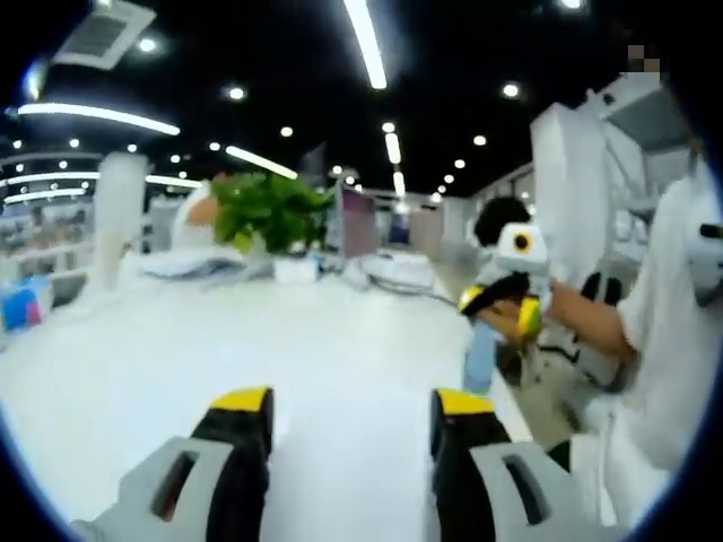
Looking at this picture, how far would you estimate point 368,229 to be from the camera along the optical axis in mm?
858

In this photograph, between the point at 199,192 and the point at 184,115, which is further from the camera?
the point at 184,115

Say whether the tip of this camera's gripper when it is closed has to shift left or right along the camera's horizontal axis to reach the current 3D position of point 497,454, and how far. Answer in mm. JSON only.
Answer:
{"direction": "right", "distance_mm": 46}

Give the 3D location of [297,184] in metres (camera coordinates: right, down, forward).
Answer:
(-0.155, -0.239, 0.554)

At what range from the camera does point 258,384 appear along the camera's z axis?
0.575 ft

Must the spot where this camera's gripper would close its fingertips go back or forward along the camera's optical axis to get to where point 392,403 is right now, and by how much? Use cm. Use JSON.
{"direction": "forward", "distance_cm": 4.8}

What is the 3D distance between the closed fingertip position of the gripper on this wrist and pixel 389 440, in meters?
0.058

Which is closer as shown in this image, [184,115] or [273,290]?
[273,290]

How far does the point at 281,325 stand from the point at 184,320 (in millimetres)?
143

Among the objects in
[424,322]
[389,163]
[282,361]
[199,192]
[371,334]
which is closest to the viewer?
[282,361]

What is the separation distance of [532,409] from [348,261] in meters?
1.529

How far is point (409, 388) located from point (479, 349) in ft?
0.229

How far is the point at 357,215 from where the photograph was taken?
75.2 cm

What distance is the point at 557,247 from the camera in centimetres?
181.3

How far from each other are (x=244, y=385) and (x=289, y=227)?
16.28 inches

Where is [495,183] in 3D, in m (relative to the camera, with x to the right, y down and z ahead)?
(3.381, -2.433, 5.004)

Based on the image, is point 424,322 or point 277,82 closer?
point 424,322

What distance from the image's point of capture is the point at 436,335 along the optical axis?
312 mm

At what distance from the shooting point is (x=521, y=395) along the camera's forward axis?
49.90 inches

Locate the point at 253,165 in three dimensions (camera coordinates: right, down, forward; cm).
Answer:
(-238.6, -258.9, 460.9)

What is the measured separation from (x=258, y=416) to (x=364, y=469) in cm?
7.7

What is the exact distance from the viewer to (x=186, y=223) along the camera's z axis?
3.483 ft

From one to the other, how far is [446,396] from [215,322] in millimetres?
296

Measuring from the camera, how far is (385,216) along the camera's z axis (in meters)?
6.581

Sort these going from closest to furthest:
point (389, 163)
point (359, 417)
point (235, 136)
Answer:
point (359, 417) < point (235, 136) < point (389, 163)

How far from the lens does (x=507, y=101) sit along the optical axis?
2.010 m

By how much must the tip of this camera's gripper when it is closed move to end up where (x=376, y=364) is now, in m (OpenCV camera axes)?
(0.019, 0.033, 0.108)
